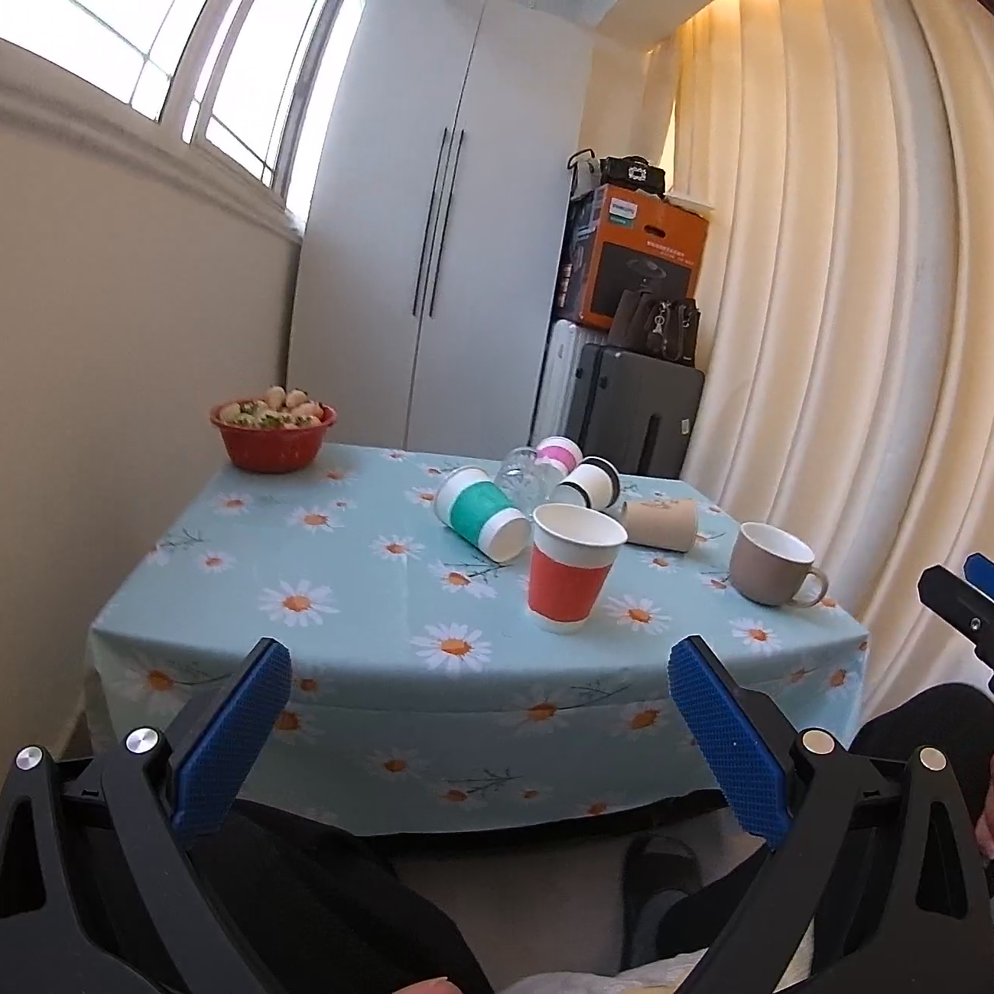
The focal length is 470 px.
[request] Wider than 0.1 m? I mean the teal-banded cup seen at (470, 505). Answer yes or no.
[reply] No
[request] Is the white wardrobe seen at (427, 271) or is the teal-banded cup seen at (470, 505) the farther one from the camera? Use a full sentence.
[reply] Of the pair the white wardrobe seen at (427, 271) and the teal-banded cup seen at (470, 505), the one farther out is the white wardrobe.
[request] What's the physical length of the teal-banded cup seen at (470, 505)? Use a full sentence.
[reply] The longest measurement of the teal-banded cup seen at (470, 505) is around 0.111 m.
